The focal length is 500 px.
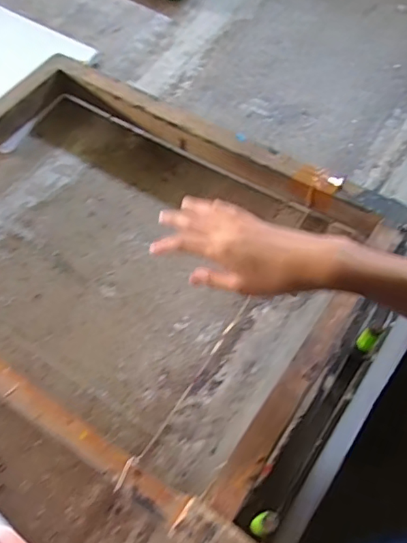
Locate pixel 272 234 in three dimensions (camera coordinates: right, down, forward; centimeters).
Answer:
(5.4, -2.8, 42.3)

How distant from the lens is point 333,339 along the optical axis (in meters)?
0.474

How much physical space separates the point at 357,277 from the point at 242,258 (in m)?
0.086

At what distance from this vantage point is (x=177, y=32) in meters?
0.792

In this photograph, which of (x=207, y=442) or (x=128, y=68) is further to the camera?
(x=128, y=68)

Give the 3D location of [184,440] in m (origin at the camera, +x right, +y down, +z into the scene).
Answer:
(-0.019, 0.158, 0.458)

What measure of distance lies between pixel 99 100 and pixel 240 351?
14.92 inches

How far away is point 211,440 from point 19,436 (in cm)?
18.2

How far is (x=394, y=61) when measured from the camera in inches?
30.29

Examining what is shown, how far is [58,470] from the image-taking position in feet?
1.420

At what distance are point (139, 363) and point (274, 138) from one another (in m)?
0.354

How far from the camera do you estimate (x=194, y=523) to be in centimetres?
36.6

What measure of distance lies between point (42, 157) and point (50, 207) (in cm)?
8.3

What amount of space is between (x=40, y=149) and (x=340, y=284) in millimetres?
437

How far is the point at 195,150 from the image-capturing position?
621 millimetres

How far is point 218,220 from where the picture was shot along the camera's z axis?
0.448 m

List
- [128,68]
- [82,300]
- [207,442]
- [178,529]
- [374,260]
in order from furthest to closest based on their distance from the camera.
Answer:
1. [128,68]
2. [82,300]
3. [207,442]
4. [374,260]
5. [178,529]

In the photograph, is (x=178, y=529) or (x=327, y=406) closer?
(x=178, y=529)

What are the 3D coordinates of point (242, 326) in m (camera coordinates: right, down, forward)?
(0.037, 0.059, 0.527)

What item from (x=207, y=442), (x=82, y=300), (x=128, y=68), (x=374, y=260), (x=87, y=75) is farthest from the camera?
(x=128, y=68)

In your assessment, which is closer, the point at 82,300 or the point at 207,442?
the point at 207,442

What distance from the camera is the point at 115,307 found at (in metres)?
0.529

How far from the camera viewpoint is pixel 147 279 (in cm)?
54.8
